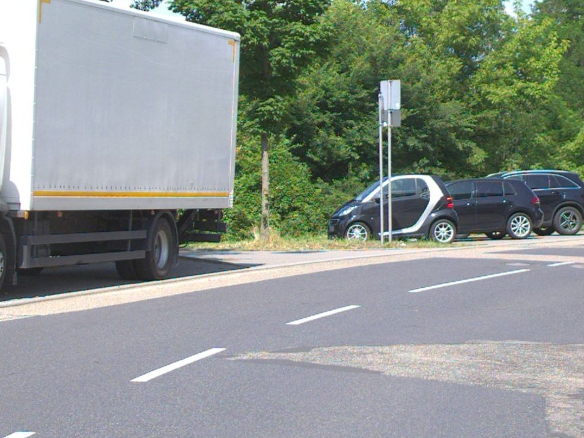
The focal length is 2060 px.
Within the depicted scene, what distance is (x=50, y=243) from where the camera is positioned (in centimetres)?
2367

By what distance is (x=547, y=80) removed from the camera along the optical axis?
6704 centimetres

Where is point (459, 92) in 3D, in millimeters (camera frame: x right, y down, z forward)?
(5355, -4029, 65787)

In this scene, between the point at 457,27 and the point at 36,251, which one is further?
the point at 457,27

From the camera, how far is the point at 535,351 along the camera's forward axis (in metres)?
18.7

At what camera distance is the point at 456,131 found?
6330cm

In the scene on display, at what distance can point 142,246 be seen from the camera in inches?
1068

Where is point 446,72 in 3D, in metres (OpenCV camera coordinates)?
(4.77, -4.49, 63.48)

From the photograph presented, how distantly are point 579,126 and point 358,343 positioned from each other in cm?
5806

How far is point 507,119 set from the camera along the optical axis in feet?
222

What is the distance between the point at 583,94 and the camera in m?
77.3

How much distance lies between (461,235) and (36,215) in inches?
871

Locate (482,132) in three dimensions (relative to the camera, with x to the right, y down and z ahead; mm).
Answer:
(6146, -2775, 66461)

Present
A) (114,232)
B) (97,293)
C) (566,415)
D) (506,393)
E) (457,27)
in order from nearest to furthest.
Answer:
(566,415)
(506,393)
(97,293)
(114,232)
(457,27)

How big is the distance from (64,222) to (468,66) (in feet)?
137

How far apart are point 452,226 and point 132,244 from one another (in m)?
18.1

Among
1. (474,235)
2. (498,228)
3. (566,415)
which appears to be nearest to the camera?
(566,415)

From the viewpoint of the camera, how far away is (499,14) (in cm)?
6608

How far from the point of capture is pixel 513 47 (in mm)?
70552

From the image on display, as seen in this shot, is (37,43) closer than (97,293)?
Yes

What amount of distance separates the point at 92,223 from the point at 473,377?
446 inches

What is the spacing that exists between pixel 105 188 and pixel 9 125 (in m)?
2.81

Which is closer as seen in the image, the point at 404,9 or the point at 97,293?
the point at 97,293
